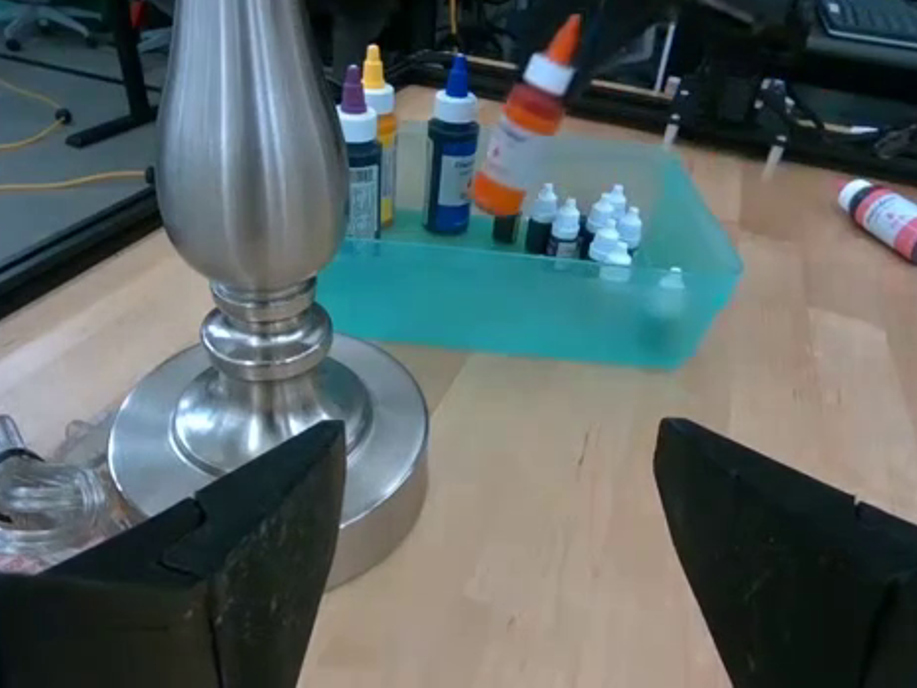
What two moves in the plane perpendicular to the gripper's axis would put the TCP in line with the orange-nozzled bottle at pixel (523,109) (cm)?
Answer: 1.9 right, 5.5 up
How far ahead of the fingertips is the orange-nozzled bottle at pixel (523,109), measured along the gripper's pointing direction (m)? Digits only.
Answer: 0.178
